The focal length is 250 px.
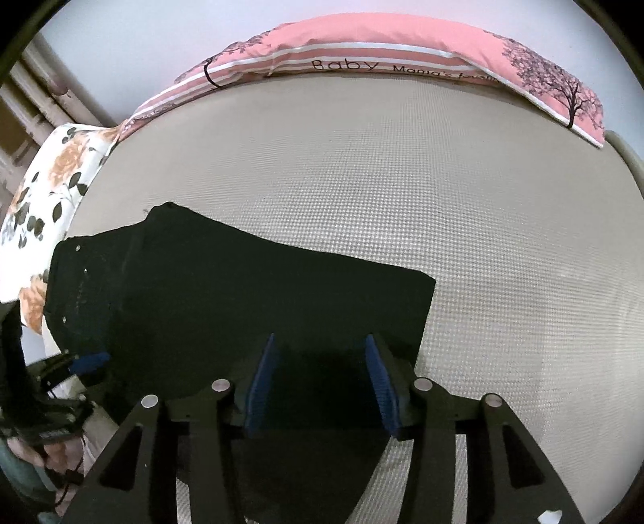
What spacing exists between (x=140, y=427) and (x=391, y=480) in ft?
0.484

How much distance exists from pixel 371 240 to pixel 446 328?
8.2 centimetres

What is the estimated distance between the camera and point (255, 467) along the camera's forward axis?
12.3 cm

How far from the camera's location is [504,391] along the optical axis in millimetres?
119

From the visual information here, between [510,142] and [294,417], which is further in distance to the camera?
[510,142]

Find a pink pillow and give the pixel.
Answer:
(382,48)

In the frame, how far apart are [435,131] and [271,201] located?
0.583 feet

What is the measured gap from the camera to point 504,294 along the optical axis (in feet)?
0.464

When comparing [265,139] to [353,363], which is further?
[265,139]

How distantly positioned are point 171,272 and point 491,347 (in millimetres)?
261

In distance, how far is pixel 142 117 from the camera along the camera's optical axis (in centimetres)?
37.5

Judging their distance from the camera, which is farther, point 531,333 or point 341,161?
point 341,161

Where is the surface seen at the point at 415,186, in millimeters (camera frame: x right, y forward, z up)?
(77, 185, 71)

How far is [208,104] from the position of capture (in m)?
0.320

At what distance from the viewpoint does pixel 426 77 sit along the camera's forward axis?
0.235 metres

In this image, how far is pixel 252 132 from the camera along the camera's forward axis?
255 mm

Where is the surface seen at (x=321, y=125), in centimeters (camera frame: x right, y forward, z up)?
(0.0, 23.3, 15.8)

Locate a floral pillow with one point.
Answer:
(52, 181)

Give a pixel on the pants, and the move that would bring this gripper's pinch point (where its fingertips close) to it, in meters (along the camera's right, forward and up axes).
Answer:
(242, 302), offset (-0.058, 0.043, 0.015)

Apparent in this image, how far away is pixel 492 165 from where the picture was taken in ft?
0.579
